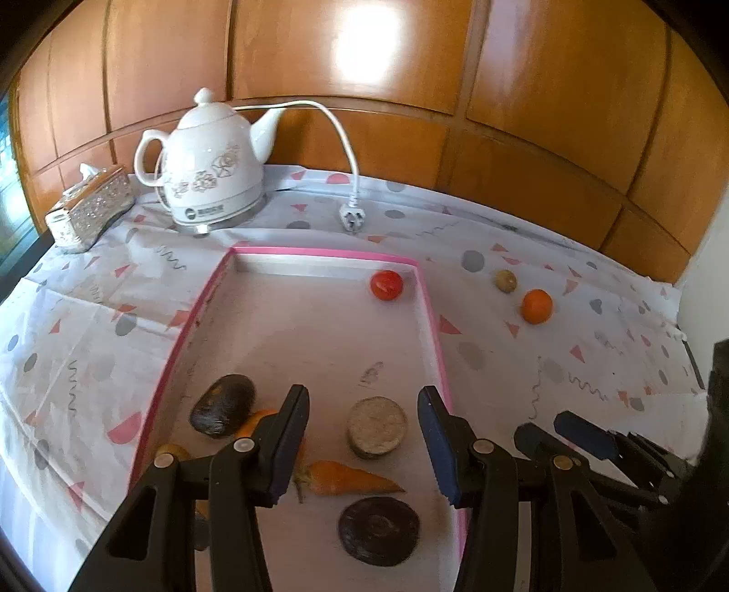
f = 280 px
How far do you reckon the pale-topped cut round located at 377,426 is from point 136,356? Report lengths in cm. About 21.4 cm, straight-line.
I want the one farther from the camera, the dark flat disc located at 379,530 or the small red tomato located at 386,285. The small red tomato is more distant.
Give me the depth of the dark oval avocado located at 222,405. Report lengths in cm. 13.9 cm.
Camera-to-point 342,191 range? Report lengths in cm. Close to 40.4 cm.
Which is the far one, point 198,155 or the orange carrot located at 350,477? Point 198,155 sits farther back.
